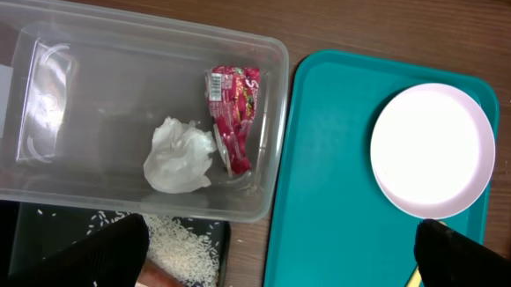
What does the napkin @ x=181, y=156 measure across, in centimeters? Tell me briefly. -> Something like 7.2 centimetres.
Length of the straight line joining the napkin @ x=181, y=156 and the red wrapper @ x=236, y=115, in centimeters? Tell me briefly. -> About 8.5 centimetres.
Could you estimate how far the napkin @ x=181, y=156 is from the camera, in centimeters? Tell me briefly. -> Somewhere near 31.5 centimetres.
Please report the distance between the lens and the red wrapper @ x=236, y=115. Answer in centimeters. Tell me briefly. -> The camera is 36.2 centimetres from the red wrapper @ x=236, y=115.
